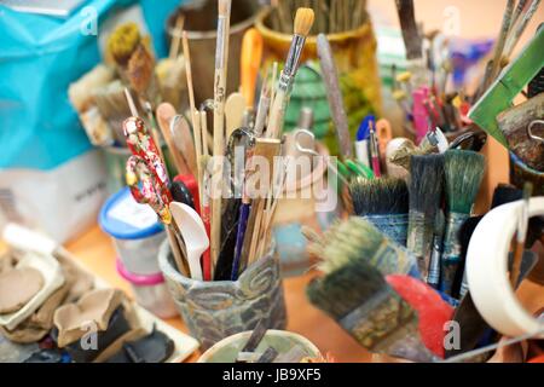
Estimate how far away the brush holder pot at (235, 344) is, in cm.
45.9
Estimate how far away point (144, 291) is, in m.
0.608
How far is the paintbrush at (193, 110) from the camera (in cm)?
47.8
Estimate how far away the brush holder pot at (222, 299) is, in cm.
50.2
